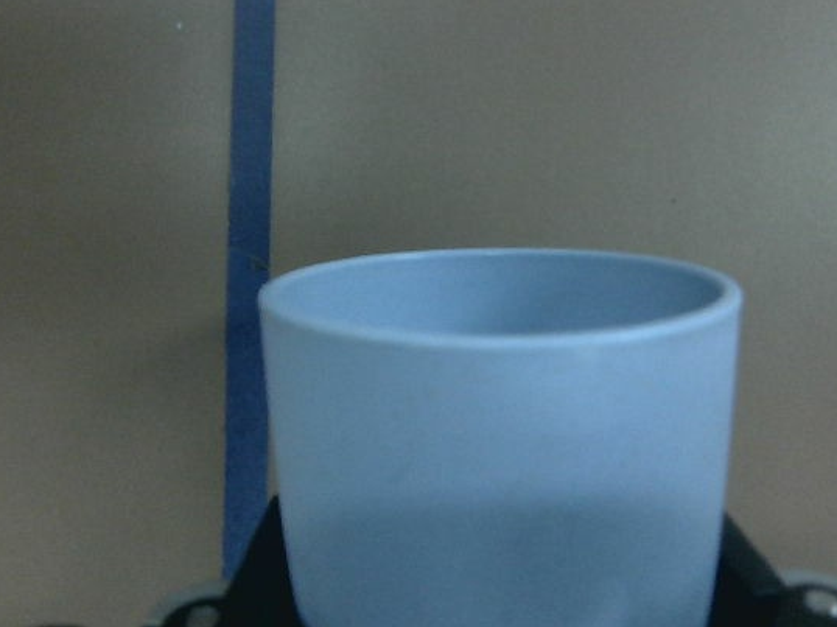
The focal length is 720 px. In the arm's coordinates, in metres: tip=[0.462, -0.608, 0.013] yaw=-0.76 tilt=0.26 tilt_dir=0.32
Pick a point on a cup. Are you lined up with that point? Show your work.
Cup: pixel (500, 420)
Where the gripper would land: (486, 519)
Gap right in the image ~ -0.011 m
Gap up in the image ~ 0.029 m
Image right, in the arm's axes = (cos(yaw), sin(yaw)) = (cos(-0.76), sin(-0.76)) = (0.725, -0.689)
Image up, in the arm's axes = (-sin(yaw), cos(yaw)) = (0.689, 0.725)
Move = gap right * image right + gap up * image up = -0.011 * (0.725, -0.689) + 0.029 * (0.689, 0.725) = (0.012, 0.029) m
New position = tip + move = (0.462, -0.608) + (0.012, 0.029) = (0.474, -0.579) m
Length of the move = sqrt(0.012**2 + 0.029**2) = 0.031 m
Lined up (within 0.02 m)? 0.031 >= 0.02, so no
